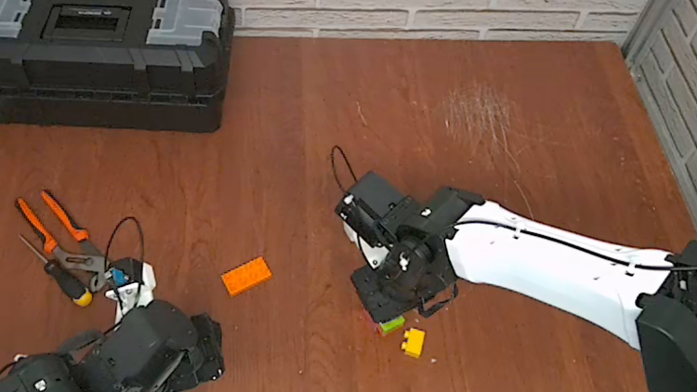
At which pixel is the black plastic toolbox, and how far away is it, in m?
(98, 50), 0.984 m
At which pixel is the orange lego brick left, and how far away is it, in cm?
(255, 271), 94.7 cm
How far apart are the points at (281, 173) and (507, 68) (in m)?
0.466
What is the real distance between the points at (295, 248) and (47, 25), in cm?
49.6
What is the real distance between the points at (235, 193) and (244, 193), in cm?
1.4
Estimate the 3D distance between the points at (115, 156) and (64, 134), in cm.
10.0
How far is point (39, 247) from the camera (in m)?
0.966
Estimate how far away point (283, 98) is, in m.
1.164
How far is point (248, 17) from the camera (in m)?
1.225
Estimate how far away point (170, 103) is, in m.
1.013
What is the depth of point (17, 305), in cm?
92.2
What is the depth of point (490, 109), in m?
1.144
